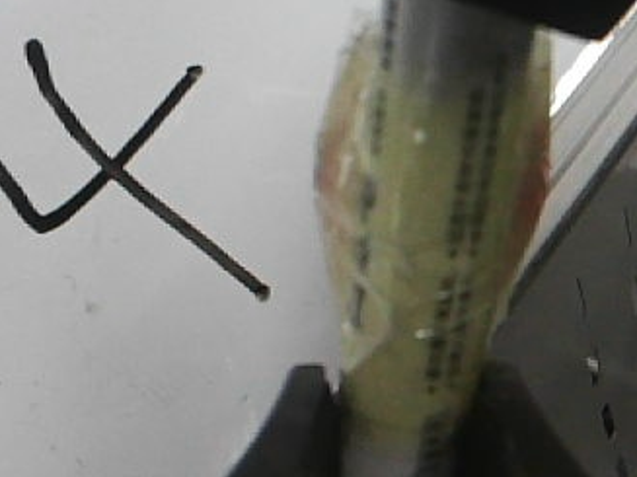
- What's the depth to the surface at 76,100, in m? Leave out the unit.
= 0.213
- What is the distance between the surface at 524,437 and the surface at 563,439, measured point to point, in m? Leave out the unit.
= 0.336
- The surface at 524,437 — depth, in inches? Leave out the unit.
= 3.7
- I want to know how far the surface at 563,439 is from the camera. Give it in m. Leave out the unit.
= 0.413
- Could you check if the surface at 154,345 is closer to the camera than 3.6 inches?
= No.
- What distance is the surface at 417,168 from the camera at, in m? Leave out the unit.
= 0.093
